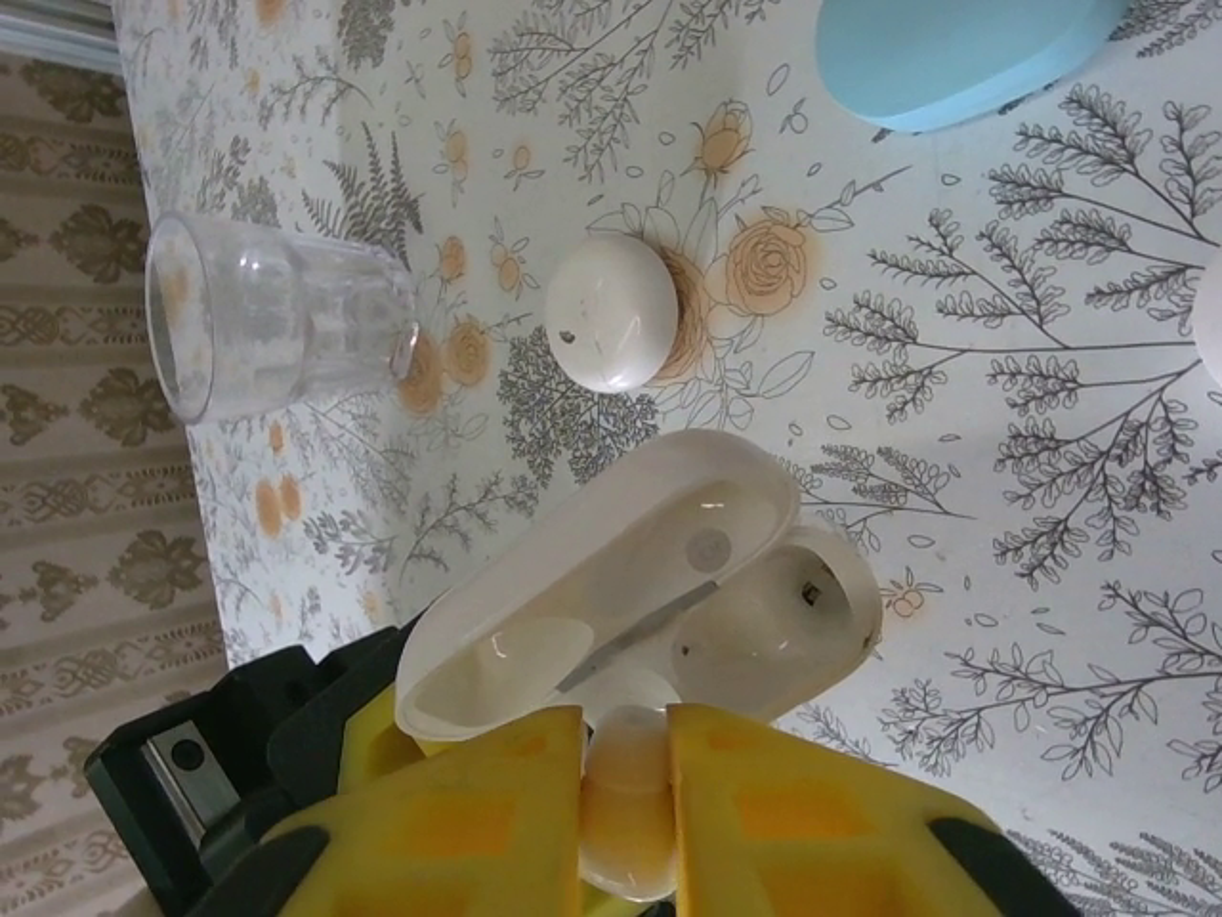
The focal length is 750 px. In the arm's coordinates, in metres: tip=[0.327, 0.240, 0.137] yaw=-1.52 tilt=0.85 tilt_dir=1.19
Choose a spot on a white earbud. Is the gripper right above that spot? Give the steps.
White earbud: pixel (631, 812)
Where the gripper would land: (626, 742)
Error right in the picture: about 0.005 m
Error up in the picture: about -0.005 m
Picture right, in the arm's axes = (cos(yaw), sin(yaw)) = (cos(-1.52), sin(-1.52)) = (0.051, -0.999)
Picture up, in the arm's axes = (-sin(yaw), cos(yaw)) = (0.999, 0.051)
Move = error right * picture right + error up * picture up = 0.005 * (0.051, -0.999) + (-0.005) * (0.999, 0.051) = (-0.005, -0.005) m
Target = tip + move = (0.327, 0.240) + (-0.005, -0.005) = (0.322, 0.235) m
Distance to move = sqrt((-0.005)^2 + (-0.005)^2) = 0.007 m
Lined up (within 0.02 m)? 0.007 < 0.02, so yes
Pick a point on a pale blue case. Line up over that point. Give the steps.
Pale blue case: pixel (955, 58)
Where the gripper would land: (626, 742)
Error right in the picture: about 0.000 m
Error up in the picture: about 0.106 m
Picture right, in the arm's axes = (cos(yaw), sin(yaw)) = (cos(-1.52), sin(-1.52)) = (0.051, -0.999)
Picture up, in the arm's axes = (-sin(yaw), cos(yaw)) = (0.999, 0.051)
Move = error right * picture right + error up * picture up = 0.000 * (0.051, -0.999) + 0.106 * (0.999, 0.051) = (0.106, 0.005) m
Target = tip + move = (0.327, 0.240) + (0.106, 0.005) = (0.433, 0.245) m
Distance to move = sqrt(0.106^2 + 0.005^2) = 0.106 m
Lined up to begin with (within 0.02 m)? 0.106 >= 0.02, so no
